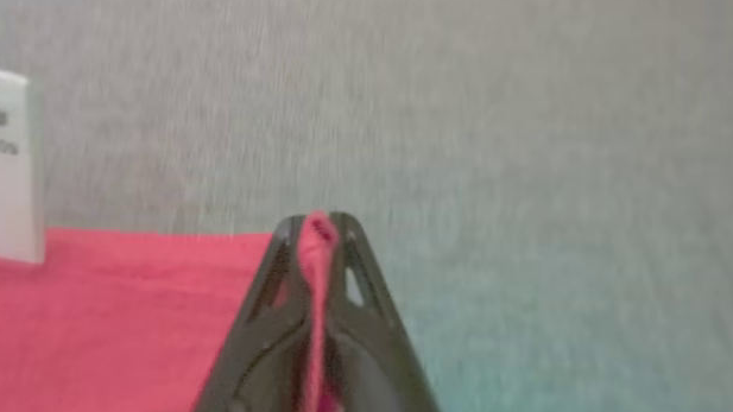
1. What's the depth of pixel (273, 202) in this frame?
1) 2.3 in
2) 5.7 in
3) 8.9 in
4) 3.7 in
2
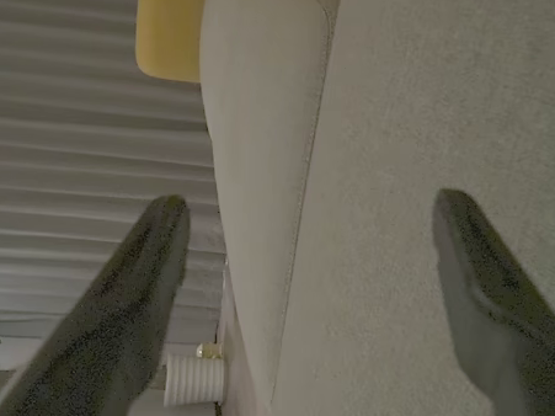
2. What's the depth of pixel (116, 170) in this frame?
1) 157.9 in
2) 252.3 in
1
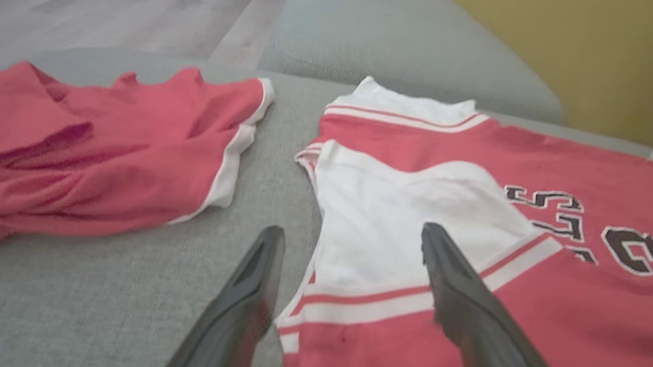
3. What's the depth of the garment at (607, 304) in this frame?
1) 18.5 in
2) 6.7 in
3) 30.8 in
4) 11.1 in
2
